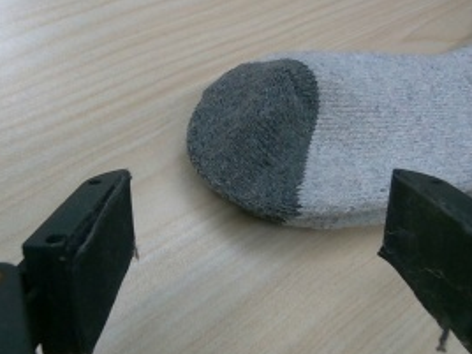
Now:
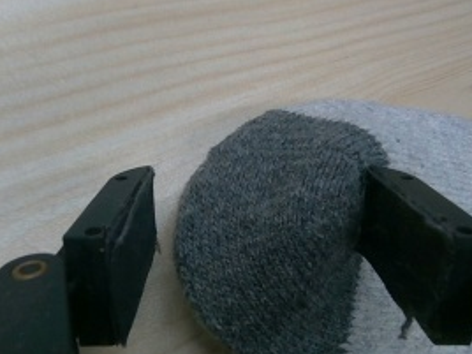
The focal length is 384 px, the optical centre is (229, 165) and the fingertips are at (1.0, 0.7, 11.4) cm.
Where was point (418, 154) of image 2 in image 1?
[340, 72]
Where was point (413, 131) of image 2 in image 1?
[340, 61]
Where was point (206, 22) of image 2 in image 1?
[186, 32]
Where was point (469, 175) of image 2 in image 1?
[386, 85]
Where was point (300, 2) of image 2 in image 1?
[254, 7]
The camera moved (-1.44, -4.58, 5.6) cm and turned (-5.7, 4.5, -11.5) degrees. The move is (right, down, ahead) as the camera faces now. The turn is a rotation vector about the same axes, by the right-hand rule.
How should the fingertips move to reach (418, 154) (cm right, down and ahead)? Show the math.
Match in image 1: (340, 72)
Lens distortion: small
Corrected for the turn = (340, 72) rotated by (5.7, -4.5, 11.5) degrees = (331, 55)
Shift in y = 55 - 154 = -99 px
Pixels from centre = 55 - 165 = -110 px
Depth = (focal length · move down - pixels from centre · move ahead) / shift = (384 · (-4.58) - (-110) · 5.6) / (-99) = (-1758.72 - (-616)) / (-99) = -1142.72 / (-99) = 11.5 cm
Right of the camera = (x - centre x) · depth / focal length = (418 - 229) · 11.5 / 384 = 5.7 cm
Down from the camera = (y - centre y) · depth / focal length = (154 - 165) · 11.5 / 384 = -0.3 cm
From the fingertips = (right, down, depth) - fingertips = (5.7, -0.3, 11.5) - (1.0, 0.7, 11.4) = (4.7, -1.0, 0.1) cm
Between the fingers? maybe
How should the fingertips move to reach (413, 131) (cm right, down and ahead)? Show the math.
Match in image 1: (340, 61)
Lens distortion: small
Corrected for the turn = (340, 61) rotated by (5.7, -4.5, 11.5) degrees = (333, 44)
Shift in y = 44 - 131 = -87 px
Pixels from centre = 44 - 165 = -121 px
Depth = (focal length · move down - pixels from centre · move ahead) / shift = (384 · (-4.58) - (-121) · 5.6) / (-87) = (-1758.72 - (-677.6)) / (-87) = -1081.12 / (-87) = 12.4 cm
Right of the camera = (x - centre x) · depth / focal length = (413 - 229) · 12.4 / 384 = 5.9 cm
Down from the camera = (y - centre y) · depth / focal length = (131 - 165) · 12.4 / 384 = -1.1 cm
From the fingertips = (right, down, depth) - fingertips = (5.9, -1.1, 12.4) - (1.0, 0.7, 11.4) = (4.9, -1.8, 1.0) cm
Between the fingers? no
